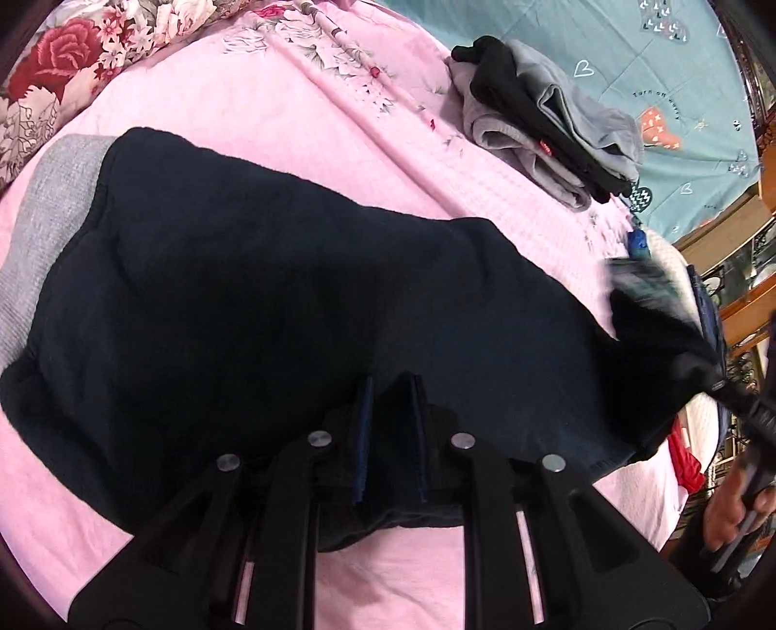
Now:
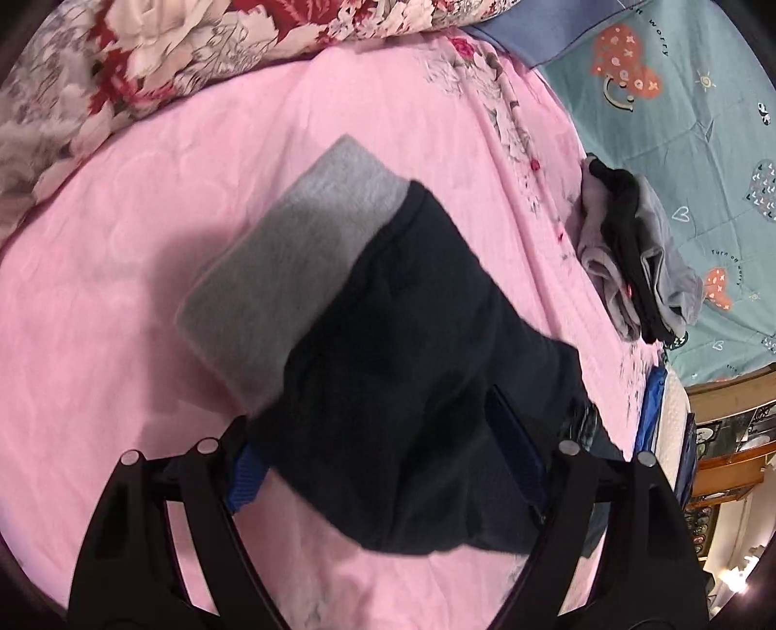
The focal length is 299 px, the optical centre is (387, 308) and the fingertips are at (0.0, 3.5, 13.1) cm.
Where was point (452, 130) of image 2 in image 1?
[256, 79]
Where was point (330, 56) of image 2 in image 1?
[117, 83]
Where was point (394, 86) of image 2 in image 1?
[185, 74]
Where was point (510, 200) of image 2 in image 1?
[345, 110]
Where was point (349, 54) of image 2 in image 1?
[139, 72]
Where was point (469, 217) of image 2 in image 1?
[287, 142]
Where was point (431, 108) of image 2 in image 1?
[230, 72]
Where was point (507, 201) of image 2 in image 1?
[341, 112]
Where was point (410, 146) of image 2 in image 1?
[204, 112]
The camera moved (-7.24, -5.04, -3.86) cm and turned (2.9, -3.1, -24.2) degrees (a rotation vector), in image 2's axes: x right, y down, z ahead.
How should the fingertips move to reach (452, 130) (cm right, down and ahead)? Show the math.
In image 1: (256, 79)
Lens distortion: too large to triangulate
Depth ≈ 23.0 cm
Right of the camera ≈ 5.8 cm
Down from the camera ≈ -16.0 cm
From the fingertips = (right, down, depth) − fingertips = (5.8, -16.0, 23.0) − (0.0, 3.5, 13.1) = (5.8, -19.5, 9.9) cm
Between the fingers? no
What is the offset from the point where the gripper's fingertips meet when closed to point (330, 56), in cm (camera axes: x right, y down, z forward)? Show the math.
In image 1: (117, 83)
Lens distortion: too large to triangulate
Depth ≈ 16.2 cm
Right of the camera ≈ -4.3 cm
Down from the camera ≈ -19.0 cm
From the fingertips = (right, down, depth) − fingertips = (-4.3, -19.0, 16.2) − (0.0, 3.5, 13.1) = (-4.3, -22.5, 3.1) cm
Between the fingers? no
